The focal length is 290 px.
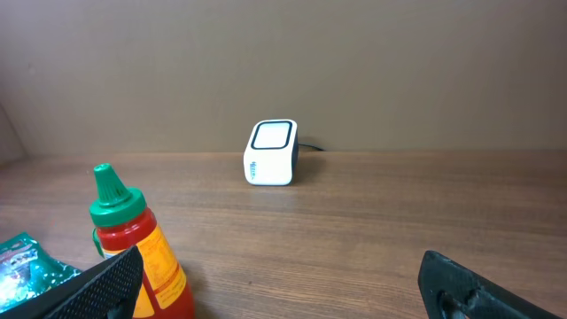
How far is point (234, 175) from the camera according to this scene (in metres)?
0.582

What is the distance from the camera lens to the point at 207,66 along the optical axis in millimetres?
622

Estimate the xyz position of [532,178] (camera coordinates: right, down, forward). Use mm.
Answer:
(394, 32, 446)

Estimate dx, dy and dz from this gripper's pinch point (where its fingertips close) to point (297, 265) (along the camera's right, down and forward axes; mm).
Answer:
(20, 92, 246)

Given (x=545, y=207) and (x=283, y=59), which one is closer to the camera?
(x=545, y=207)

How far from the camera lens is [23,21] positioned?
68.8 centimetres

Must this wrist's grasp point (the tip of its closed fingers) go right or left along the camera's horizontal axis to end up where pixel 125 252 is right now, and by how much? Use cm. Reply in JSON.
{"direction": "left", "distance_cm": 4.7}

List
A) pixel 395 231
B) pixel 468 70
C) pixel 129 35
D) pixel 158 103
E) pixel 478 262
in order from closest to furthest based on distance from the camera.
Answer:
pixel 478 262 < pixel 395 231 < pixel 468 70 < pixel 129 35 < pixel 158 103

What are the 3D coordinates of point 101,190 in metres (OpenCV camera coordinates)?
(-0.136, 0.024, 0.216)

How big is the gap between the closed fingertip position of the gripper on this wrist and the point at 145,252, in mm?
176

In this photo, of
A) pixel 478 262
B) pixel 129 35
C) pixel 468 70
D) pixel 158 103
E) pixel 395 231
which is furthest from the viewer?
pixel 158 103

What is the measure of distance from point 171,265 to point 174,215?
237 millimetres

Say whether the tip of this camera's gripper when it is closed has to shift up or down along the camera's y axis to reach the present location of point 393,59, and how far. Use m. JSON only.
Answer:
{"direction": "up", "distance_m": 0.216}

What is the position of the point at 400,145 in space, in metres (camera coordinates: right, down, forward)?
(0.249, -0.026, 0.594)

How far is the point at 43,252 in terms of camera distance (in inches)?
15.56

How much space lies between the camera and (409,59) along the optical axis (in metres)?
0.519

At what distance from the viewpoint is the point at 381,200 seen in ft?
1.444

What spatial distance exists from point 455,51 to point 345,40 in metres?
0.191

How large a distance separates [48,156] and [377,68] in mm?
952

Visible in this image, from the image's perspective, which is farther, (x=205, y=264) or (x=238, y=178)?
(x=238, y=178)

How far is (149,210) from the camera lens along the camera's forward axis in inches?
9.48

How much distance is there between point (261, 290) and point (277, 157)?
9.47 inches

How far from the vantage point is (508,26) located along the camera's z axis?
46.0cm

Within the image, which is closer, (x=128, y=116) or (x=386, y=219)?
(x=386, y=219)

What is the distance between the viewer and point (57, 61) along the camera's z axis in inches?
28.10

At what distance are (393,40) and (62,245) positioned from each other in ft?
2.105

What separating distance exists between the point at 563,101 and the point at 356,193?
0.392 m
